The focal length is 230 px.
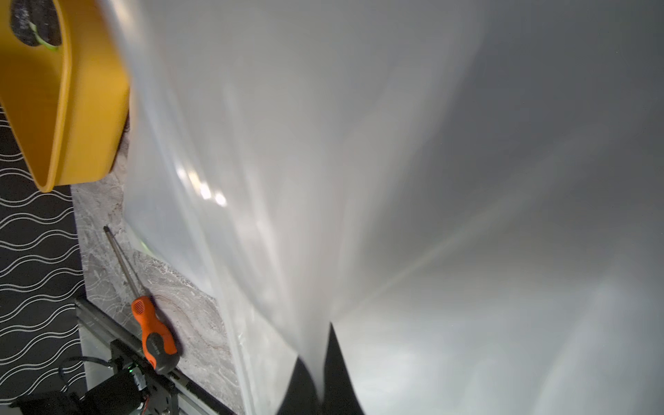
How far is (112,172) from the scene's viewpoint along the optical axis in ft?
1.197

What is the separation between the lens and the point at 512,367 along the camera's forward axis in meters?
0.107

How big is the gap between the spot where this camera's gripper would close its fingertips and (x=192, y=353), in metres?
0.317

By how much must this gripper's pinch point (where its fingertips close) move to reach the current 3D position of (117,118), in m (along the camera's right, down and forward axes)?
(-0.266, -0.153, 0.205)

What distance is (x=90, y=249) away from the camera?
45.4 cm

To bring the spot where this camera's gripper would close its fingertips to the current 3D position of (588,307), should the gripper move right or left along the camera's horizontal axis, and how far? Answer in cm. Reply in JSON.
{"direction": "right", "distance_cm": 11.0}

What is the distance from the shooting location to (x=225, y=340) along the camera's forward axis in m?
0.276

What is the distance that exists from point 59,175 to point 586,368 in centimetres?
50.1

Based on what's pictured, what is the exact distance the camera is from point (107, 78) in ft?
0.859

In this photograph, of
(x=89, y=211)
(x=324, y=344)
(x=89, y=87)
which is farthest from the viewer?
(x=89, y=211)

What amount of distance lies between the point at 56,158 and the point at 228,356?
30.3cm

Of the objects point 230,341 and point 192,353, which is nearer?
point 230,341

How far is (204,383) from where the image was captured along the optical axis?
311 millimetres

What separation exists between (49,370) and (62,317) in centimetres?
10.3

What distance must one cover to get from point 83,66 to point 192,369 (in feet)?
1.188

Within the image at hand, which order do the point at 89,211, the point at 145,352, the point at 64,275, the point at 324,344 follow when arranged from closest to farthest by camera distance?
the point at 324,344 → the point at 145,352 → the point at 89,211 → the point at 64,275

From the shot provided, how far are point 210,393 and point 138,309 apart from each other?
5.96 inches

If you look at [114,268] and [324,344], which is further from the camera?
[114,268]

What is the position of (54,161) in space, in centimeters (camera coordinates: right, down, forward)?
(-32.2, -4.7, 27.9)

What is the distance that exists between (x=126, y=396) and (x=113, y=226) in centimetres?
24.8

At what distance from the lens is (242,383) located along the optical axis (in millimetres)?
268

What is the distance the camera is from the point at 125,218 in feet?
0.894

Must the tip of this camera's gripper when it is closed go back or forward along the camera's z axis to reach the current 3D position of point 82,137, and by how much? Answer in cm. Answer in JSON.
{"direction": "forward", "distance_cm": 18.9}

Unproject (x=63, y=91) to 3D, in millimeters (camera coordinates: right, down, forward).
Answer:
(-269, -108, 241)

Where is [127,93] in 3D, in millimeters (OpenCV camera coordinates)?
(-243, -128, 289)

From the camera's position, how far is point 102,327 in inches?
18.25
